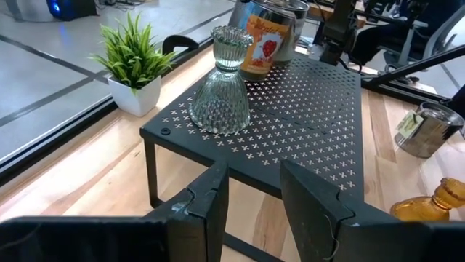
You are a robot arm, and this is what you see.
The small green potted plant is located 33.2 centimeters from the end effector's fingertips.
